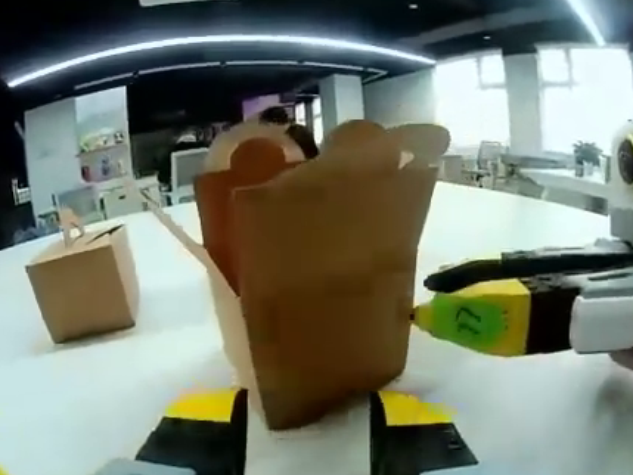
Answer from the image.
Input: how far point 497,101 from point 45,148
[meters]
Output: 7.065 m
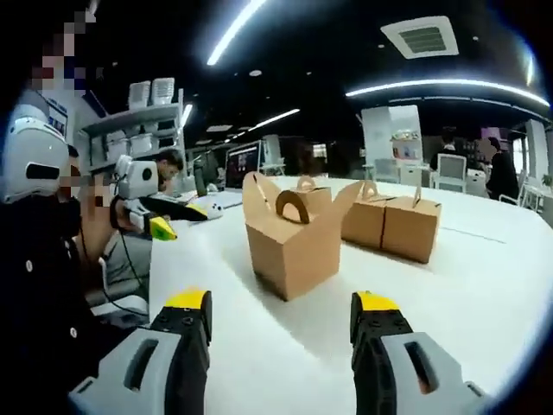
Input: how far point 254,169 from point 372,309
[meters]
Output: 0.781 m
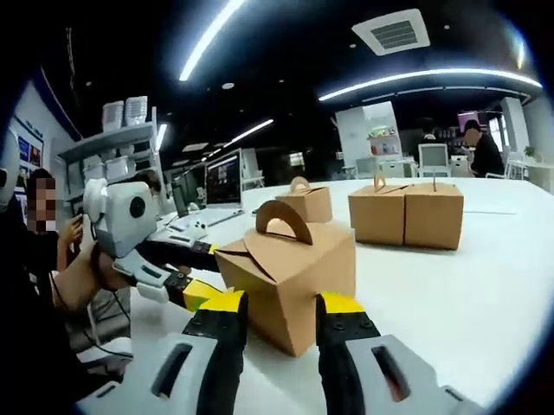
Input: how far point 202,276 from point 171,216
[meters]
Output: 1.040 m
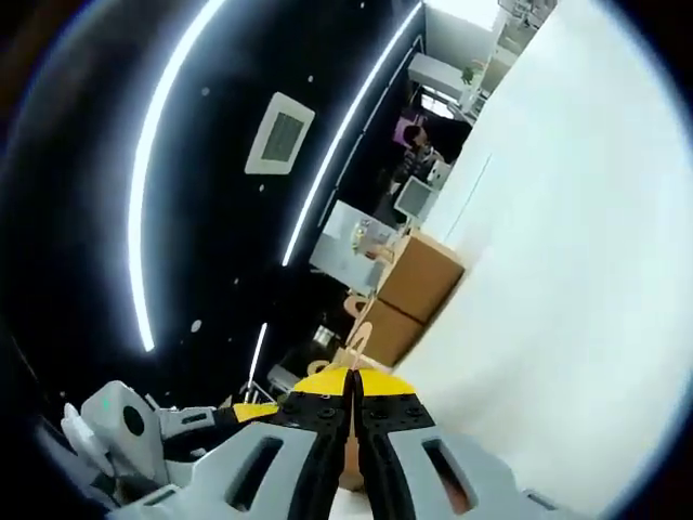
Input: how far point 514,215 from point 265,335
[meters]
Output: 5.425 m
